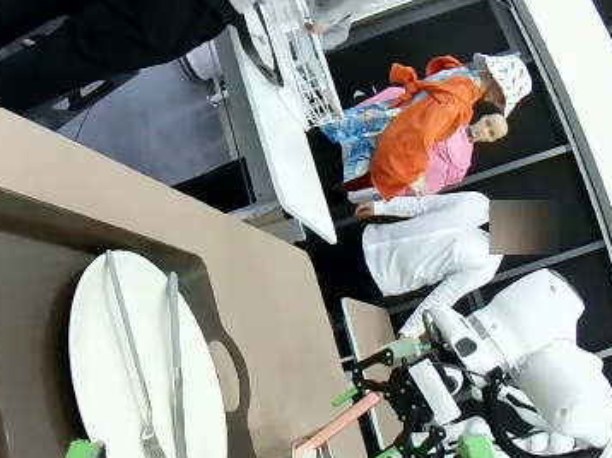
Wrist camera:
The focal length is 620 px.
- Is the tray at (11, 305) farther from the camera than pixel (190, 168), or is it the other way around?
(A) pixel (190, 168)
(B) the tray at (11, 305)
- (A) pixel (190, 168)
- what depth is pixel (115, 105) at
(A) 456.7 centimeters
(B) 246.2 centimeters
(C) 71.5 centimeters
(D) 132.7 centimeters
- (B) 246.2 centimeters
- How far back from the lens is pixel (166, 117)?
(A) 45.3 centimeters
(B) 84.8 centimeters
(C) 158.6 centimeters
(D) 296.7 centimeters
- (D) 296.7 centimeters
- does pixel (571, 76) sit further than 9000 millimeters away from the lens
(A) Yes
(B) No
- (B) No
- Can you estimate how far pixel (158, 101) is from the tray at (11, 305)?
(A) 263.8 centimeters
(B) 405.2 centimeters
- (A) 263.8 centimeters
